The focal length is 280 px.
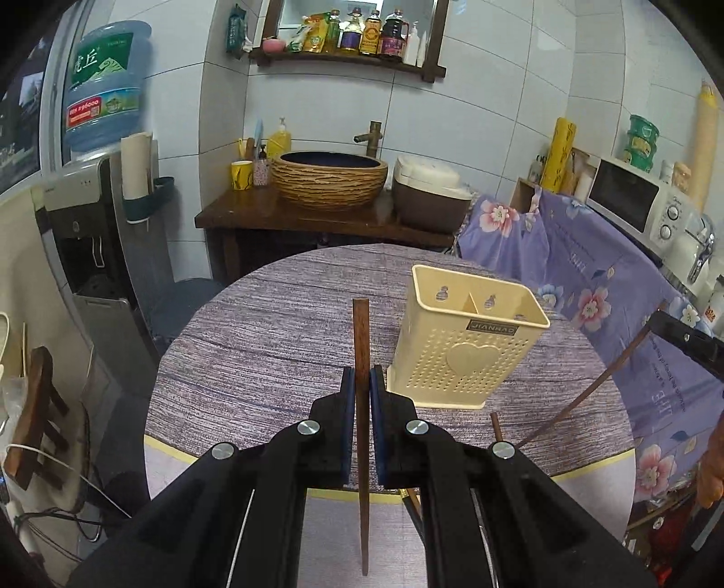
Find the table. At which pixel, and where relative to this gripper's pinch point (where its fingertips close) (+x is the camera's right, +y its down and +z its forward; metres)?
[263, 358], offset (-0.132, 0.037, 0.217)

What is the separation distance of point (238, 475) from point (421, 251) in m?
0.648

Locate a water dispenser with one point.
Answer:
[95,216]

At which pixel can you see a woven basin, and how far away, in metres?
(331, 178), 0.706 metres

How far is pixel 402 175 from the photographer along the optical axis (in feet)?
2.325

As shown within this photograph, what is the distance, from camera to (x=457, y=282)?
11.30 inches

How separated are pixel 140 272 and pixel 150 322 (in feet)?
0.528

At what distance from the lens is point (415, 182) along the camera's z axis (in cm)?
69.0

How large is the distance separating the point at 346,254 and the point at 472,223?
46.2cm

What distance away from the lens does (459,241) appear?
80.8 cm

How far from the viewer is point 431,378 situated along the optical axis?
29.1 cm

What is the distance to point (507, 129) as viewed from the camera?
967 mm

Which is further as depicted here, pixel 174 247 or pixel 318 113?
pixel 318 113

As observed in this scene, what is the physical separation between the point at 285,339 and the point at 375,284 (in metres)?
0.210

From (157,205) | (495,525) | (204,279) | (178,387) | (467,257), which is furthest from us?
(204,279)

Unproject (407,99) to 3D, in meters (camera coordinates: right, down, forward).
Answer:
(0.182, -0.838, 0.902)

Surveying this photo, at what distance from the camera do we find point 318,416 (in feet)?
0.281

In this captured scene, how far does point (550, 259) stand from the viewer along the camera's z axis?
900mm

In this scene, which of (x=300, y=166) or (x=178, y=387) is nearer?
(x=178, y=387)

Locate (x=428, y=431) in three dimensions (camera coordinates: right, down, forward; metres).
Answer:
(0.020, 0.038, 0.075)

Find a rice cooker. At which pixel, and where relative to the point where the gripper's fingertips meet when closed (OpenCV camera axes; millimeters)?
(428,189), offset (176, -340, 555)

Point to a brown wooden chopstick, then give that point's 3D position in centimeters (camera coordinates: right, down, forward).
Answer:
(361, 334), at (-0.1, 1.3, 11.9)
